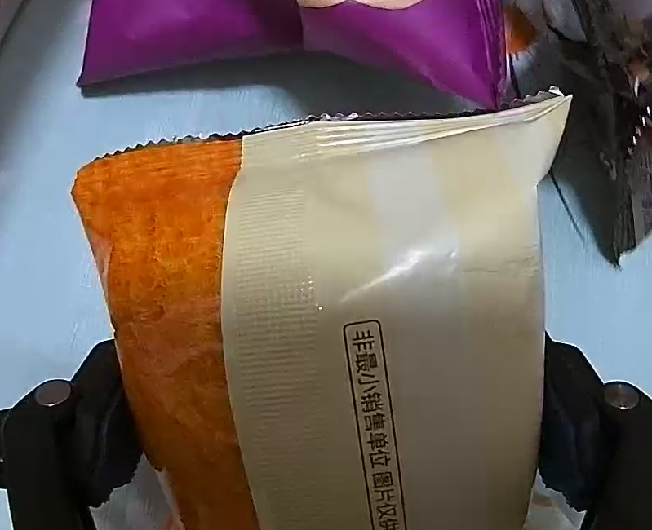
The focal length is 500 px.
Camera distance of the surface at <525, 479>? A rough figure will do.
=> Somewhere near 8 centimeters.
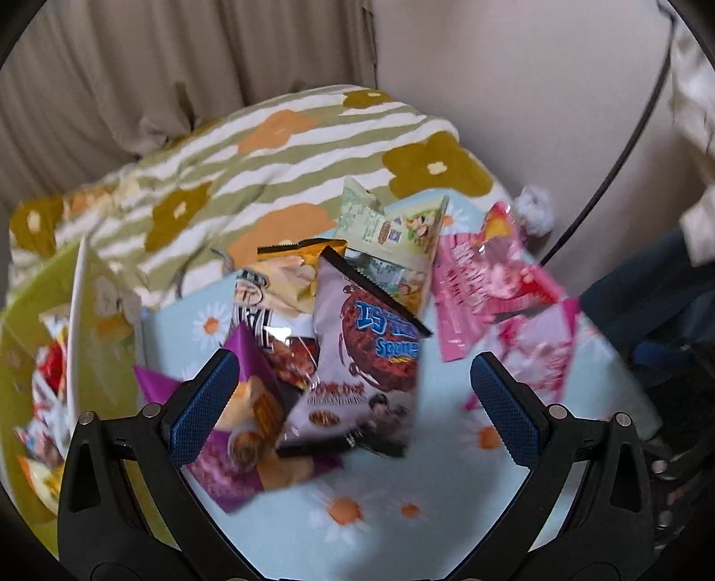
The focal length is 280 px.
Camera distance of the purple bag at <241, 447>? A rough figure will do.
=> Somewhere near 13 centimeters.
